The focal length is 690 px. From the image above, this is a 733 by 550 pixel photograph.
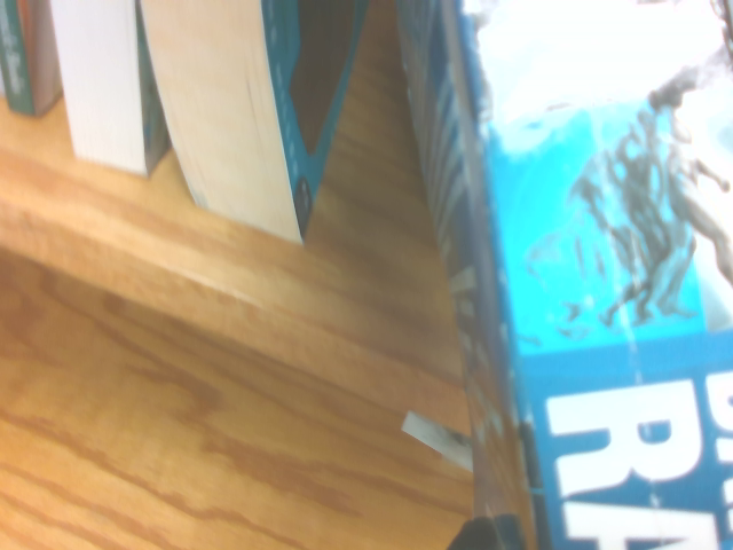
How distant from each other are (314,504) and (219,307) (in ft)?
1.244

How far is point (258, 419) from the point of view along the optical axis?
574 mm

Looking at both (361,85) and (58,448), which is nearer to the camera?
(361,85)

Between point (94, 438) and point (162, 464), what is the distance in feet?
0.172

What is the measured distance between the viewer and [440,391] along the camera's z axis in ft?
0.683

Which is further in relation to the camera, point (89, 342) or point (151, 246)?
point (89, 342)

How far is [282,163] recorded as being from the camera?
0.677 ft

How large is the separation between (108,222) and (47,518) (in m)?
0.347

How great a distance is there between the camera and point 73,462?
49.4 centimetres

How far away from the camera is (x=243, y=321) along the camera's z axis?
20.4cm

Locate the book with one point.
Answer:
(596, 298)

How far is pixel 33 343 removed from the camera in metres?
0.545

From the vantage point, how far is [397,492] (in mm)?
576

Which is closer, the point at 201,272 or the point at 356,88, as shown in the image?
the point at 201,272

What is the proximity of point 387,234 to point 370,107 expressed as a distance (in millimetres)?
81

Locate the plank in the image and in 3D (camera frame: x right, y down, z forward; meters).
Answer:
[173, 379], at (-0.159, 0.091, 0.570)

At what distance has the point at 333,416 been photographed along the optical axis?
1.979 ft

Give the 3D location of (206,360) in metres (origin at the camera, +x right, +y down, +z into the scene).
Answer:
(-0.138, 0.079, 0.595)

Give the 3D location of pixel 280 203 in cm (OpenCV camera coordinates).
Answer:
(-2.7, -2.0, 21.5)
